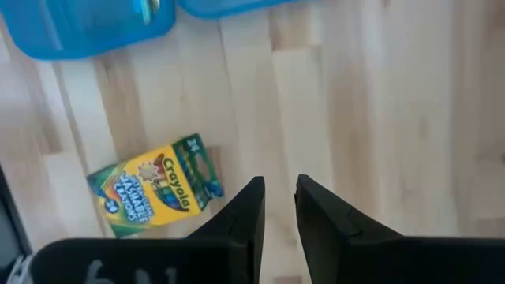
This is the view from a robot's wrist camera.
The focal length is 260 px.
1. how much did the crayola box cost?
can't tell from the photo
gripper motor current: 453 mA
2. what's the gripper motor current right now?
453 mA
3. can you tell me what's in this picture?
a yellow and green crayola box lies on a light wood surface near some blue plastic containers, with black gripper fingers at the bottom.
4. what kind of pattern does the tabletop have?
it has light wood planks in slightly different shades, like butcher block.
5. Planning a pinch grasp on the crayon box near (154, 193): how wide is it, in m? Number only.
0.07
